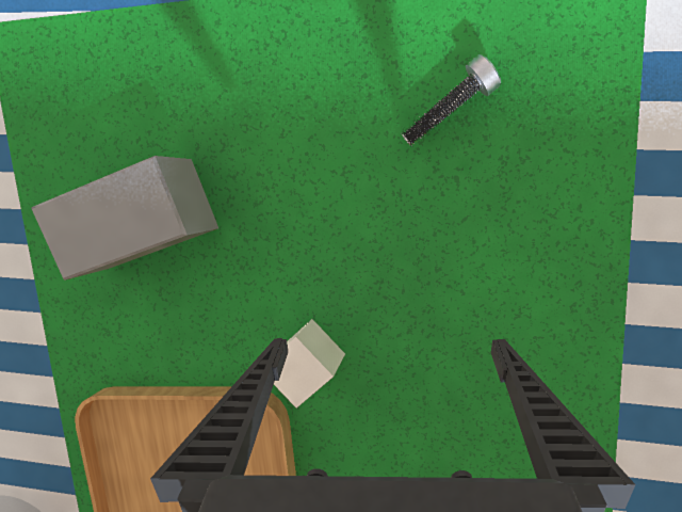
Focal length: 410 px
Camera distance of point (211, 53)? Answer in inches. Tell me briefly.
Seen from the camera, point (211, 53) lies at a depth of 9.5 inches.

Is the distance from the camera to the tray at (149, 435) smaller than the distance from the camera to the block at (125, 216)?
Nope

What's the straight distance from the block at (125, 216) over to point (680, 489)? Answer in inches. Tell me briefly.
The Euclidean distance from the block at (125, 216) to point (680, 489) measures 13.9 inches.

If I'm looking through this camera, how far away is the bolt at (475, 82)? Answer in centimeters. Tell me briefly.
The bolt at (475, 82) lies at roughly 19.9 centimeters from the camera.

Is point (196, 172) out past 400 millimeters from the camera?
Nope

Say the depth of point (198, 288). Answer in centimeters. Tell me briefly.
The distance between the lens and point (198, 288) is 27.0 centimeters.

